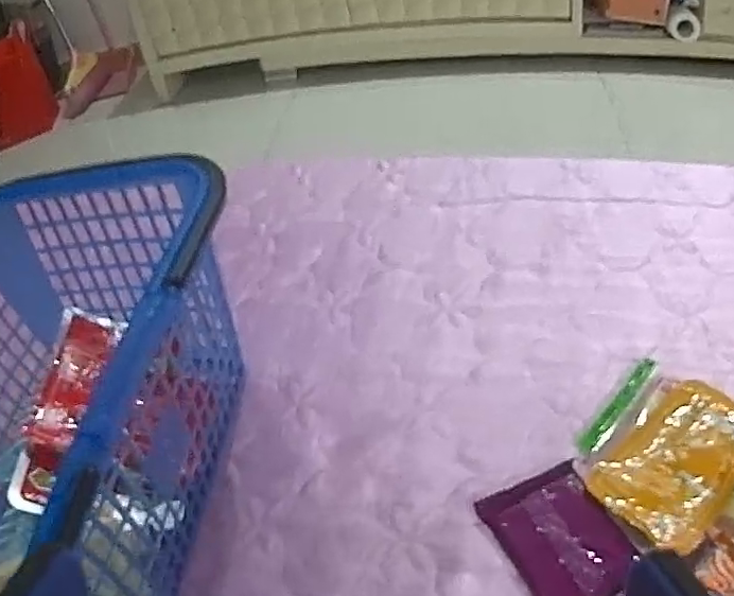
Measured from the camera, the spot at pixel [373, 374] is 0.344 meters away.
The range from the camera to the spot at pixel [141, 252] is 0.333 meters.
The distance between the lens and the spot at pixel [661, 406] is 0.283 meters.
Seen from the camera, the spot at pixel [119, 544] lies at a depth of 0.212 meters.
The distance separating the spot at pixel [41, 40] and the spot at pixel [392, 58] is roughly 1.079 meters.
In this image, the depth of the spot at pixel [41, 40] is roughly 1.701 meters.
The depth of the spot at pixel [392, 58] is 1.526 meters.
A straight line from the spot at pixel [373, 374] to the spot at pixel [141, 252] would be 0.140 meters long.
